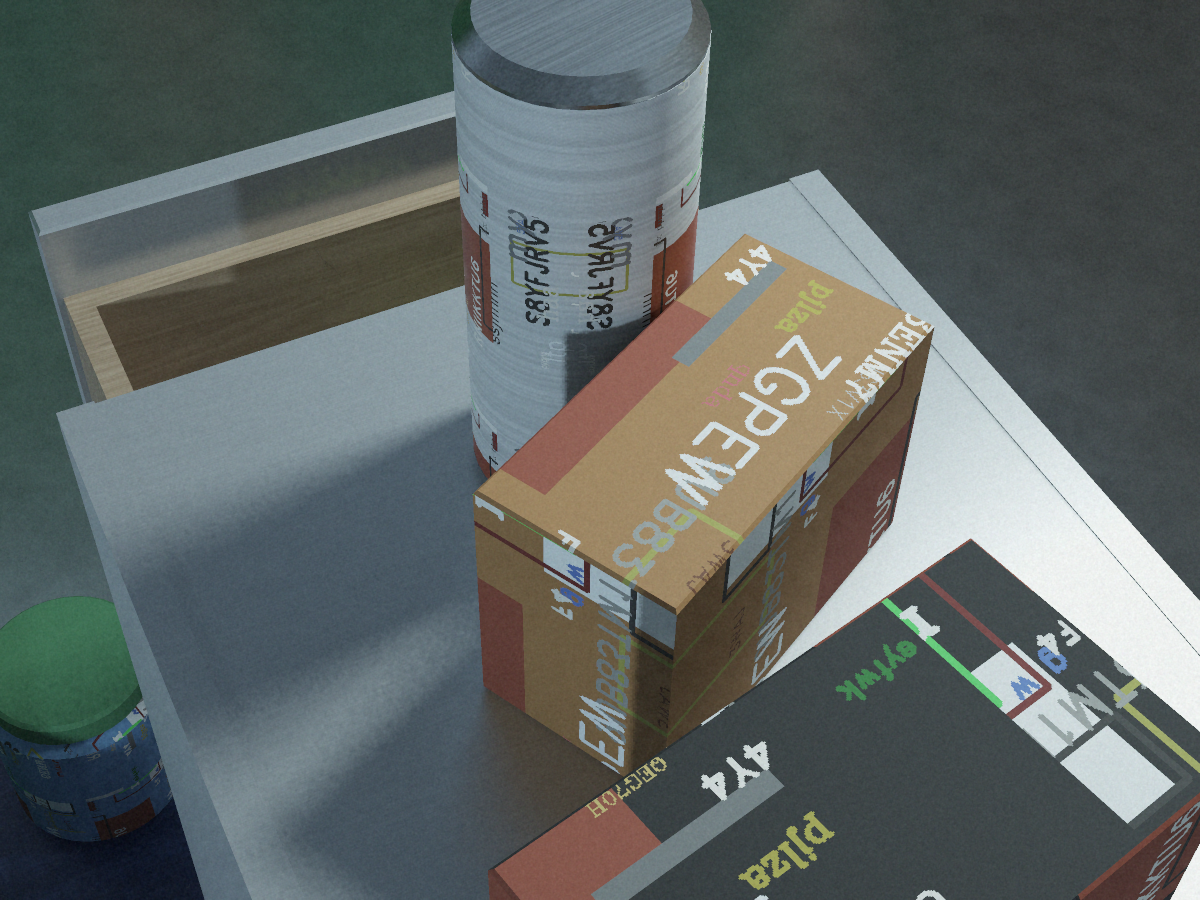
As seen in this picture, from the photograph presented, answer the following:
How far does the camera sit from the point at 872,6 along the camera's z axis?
2989mm

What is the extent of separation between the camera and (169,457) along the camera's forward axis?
46.3 centimetres

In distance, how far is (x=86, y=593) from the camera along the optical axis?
2163 millimetres

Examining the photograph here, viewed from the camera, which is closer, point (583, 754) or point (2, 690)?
point (583, 754)

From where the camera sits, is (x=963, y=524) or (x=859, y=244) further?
(x=859, y=244)

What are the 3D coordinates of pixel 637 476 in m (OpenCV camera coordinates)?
(0.008, 0.005, 0.369)

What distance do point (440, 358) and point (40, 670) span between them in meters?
0.457

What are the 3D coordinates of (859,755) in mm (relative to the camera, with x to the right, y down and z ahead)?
(45, 53, 317)

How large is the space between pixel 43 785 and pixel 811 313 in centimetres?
60.1

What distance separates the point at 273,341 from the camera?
1.964 ft

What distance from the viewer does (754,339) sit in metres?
0.395

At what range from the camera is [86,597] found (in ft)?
2.930

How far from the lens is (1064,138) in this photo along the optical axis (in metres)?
2.767

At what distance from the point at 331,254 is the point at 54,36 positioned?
251.6 cm

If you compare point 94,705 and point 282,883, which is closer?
point 282,883

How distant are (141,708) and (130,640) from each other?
1.231 ft

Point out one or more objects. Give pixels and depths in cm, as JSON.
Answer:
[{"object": "jar", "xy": [77, 722], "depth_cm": 84.5}]

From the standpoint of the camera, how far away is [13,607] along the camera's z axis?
2147 mm
